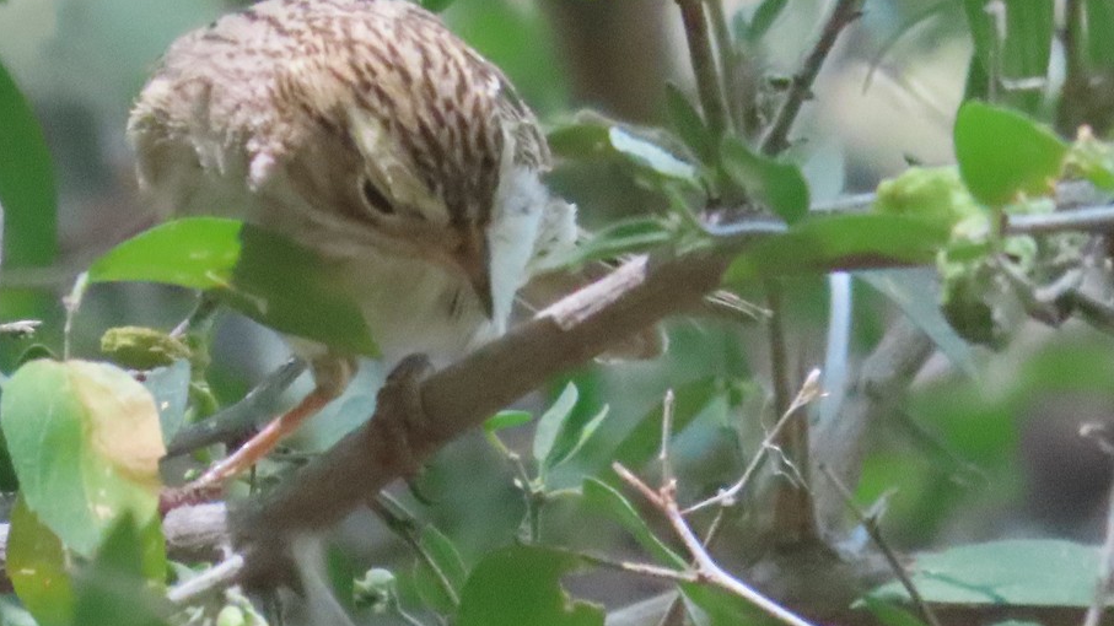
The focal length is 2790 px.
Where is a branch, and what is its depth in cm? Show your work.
Position in the image: (471, 397)
Opposite edges: (236, 543), (736, 242)
Apparent size = √((736 - 236)² + (543 - 242)²) = 584 px
Actual size ≈ 8.0 cm
Depth = focal length · actual size / apparent size = 2790 · 8.0 / 584 = 38.2 cm
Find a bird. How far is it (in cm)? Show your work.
Position in the image: (356, 168)
Opposite edges: (179, 41), (520, 287)
Apparent size = √((520 - 179)² + (287 - 41)²) = 420 px
Actual size ≈ 7.2 cm
Depth = focal length · actual size / apparent size = 2790 · 7.2 / 420 = 47.8 cm
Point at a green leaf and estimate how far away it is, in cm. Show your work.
Position in the image: (245, 278)
Opposite edges: (118, 244), (362, 318)
Apparent size = √((362 - 118)² + (318 - 244)²) = 255 px
Actual size ≈ 3.4 cm
Depth = focal length · actual size / apparent size = 2790 · 3.4 / 255 = 37.2 cm
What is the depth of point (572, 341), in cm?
36.0
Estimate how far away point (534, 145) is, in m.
0.497
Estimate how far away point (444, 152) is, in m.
0.463
